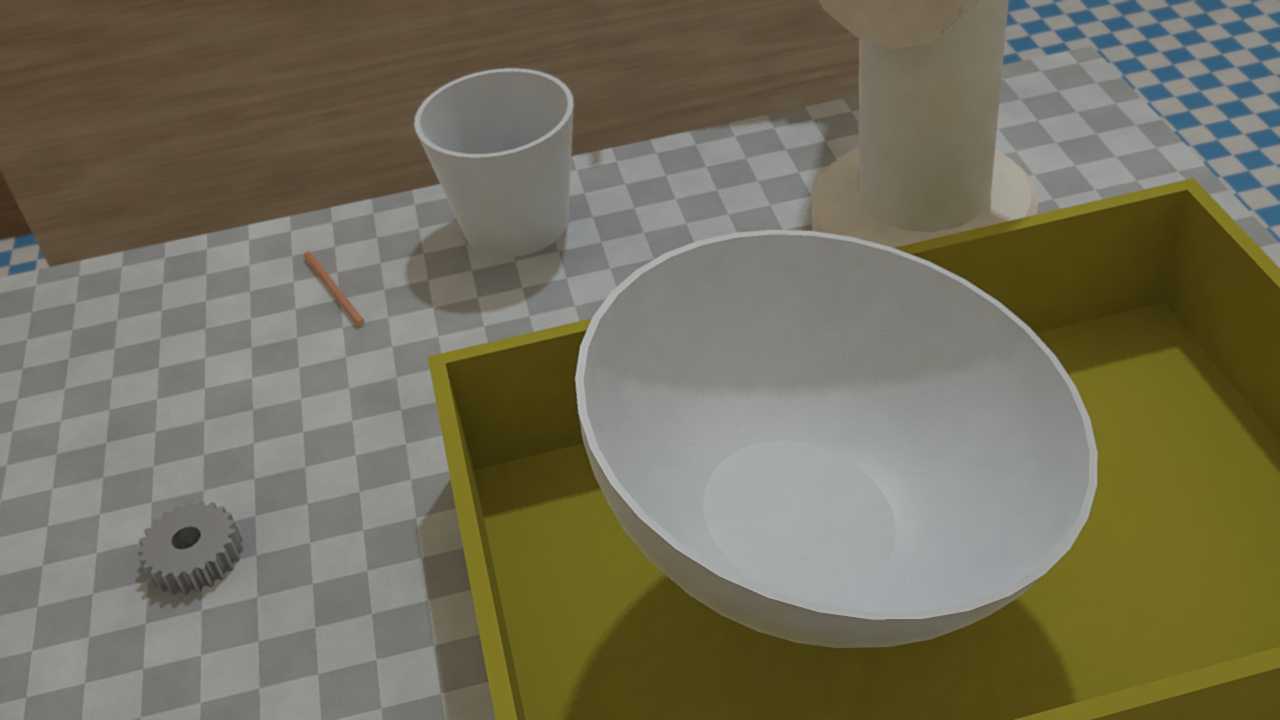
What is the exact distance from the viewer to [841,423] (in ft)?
1.979

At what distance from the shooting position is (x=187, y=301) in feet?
2.637

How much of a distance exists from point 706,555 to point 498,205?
0.976 ft

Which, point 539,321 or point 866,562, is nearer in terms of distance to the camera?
point 866,562

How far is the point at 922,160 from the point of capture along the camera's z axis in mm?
698

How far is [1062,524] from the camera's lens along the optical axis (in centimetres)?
50.8

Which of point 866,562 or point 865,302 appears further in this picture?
point 865,302

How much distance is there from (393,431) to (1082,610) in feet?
1.128

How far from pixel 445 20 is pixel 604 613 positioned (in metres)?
0.596

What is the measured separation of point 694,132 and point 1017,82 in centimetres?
21.0

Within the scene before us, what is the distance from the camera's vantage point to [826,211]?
0.749 m

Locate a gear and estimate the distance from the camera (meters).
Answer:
[190,547], 0.645 meters

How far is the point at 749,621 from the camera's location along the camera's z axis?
476 mm

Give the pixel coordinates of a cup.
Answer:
(509, 183)

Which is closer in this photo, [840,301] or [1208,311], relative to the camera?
[840,301]

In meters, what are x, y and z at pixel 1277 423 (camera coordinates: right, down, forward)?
(0.294, 0.029, 0.638)

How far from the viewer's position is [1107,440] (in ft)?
2.137

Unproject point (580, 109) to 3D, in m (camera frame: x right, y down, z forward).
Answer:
(-0.049, -0.205, 1.132)

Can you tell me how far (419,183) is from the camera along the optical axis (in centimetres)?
114.4
